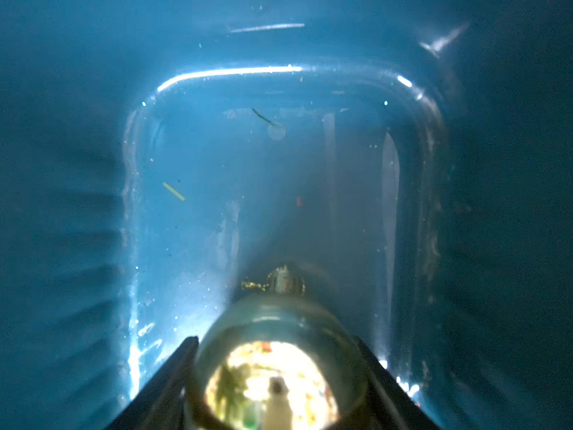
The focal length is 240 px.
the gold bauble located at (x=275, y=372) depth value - 6.3 cm.
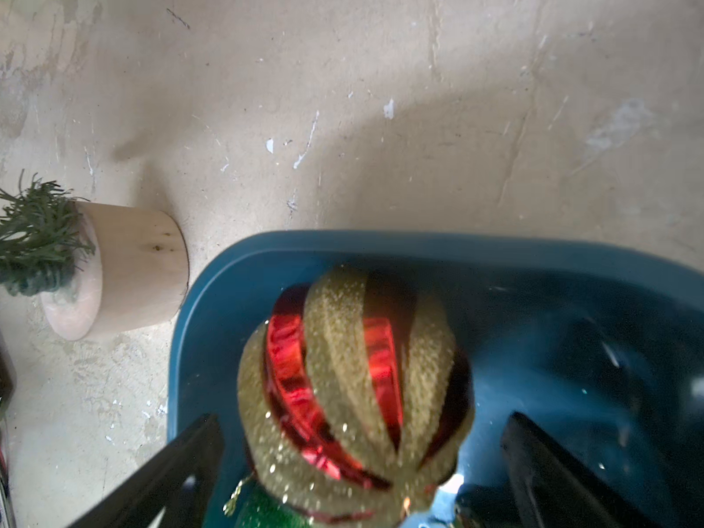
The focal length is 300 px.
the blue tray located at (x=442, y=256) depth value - 6.5 cm.
